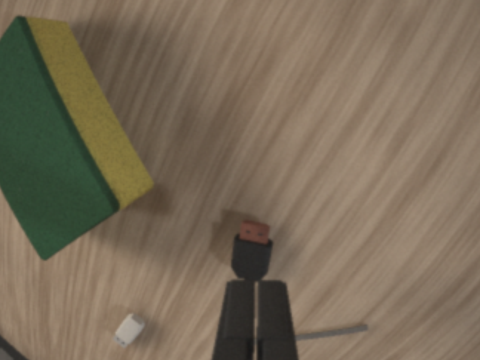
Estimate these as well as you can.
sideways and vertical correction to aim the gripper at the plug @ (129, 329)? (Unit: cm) Left: 9.0 centimeters and down: 7.8 centimeters.
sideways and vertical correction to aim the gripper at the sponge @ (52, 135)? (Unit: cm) Left: 9.3 centimeters and up: 6.3 centimeters.
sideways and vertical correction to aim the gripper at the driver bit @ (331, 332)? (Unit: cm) Right: 4.4 centimeters and down: 5.6 centimeters.
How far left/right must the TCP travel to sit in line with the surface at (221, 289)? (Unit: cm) Left: 2.1 centimeters.
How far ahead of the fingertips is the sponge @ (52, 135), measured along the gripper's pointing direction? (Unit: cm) ~2.5 centimeters.
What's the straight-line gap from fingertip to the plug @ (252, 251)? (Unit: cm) ~3.2 centimeters.
